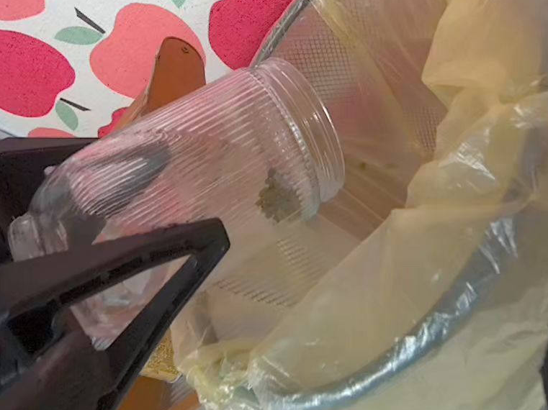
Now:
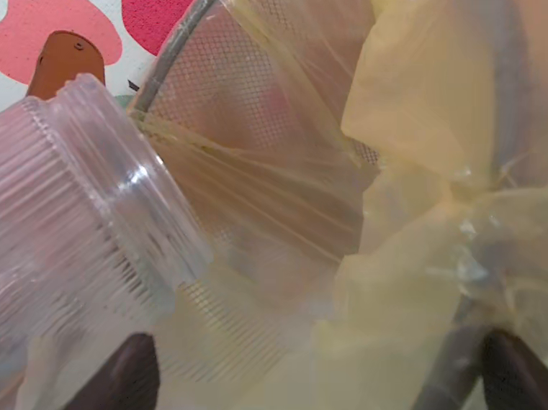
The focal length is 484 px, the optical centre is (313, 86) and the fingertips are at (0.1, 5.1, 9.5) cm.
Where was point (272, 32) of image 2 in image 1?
[353, 32]
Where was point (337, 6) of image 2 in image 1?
[409, 9]
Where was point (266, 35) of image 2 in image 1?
[348, 34]
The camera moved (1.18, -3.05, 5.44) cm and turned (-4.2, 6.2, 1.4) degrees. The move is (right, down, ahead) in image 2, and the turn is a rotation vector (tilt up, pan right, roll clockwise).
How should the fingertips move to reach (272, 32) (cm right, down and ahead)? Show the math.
Match in image 1: (353, 32)
Lens distortion: small
With the camera's turn undone = (353, 32) rotated by (4.2, -6.2, -1.4) degrees = (299, -4)
Disparity in y = -4 - 32 = -36 px
Pixels from centre = -4 - 86 = -90 px
Depth = (focal length · move down - pixels from centre · move ahead) / disparity = (484 · (-3.05) - (-90) · 5.44) / (-36) = (-1476.2 - (-489.6)) / (-36) = -986.6 / (-36) = 27.4 cm
Right of the camera ≈ -2.3 cm
Down from the camera ≈ -2.8 cm
From the fingertips = (right, down, depth) - fingertips = (-2.3, -2.8, 27.4) - (0.1, 5.1, 9.5) = (-2.4, -7.9, 17.9) cm
Is that point where the fingertips would close? no
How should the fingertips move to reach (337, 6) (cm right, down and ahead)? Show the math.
Match in image 1: (409, 9)
Lens distortion: small
With the camera's turn undone = (409, 9) rotated by (4.2, -6.2, -1.4) degrees = (354, -28)
Disparity in y = -28 - 6 = -34 px
Pixels from centre = -28 - 86 = -114 px
Depth = (focal length · move down - pixels from centre · move ahead) / disparity = (484 · (-3.05) - (-114) · 5.44) / (-34) = (-1476.2 - (-620.16)) / (-34) = -856.04 / (-34) = 25.2 cm
Right of the camera ≈ 1.2 cm
Down from the camera ≈ -3.9 cm
From the fingertips = (right, down, depth) - fingertips = (1.2, -3.9, 25.2) - (0.1, 5.1, 9.5) = (1.1, -9.0, 15.7) cm
Is that point where the fingertips would close? no
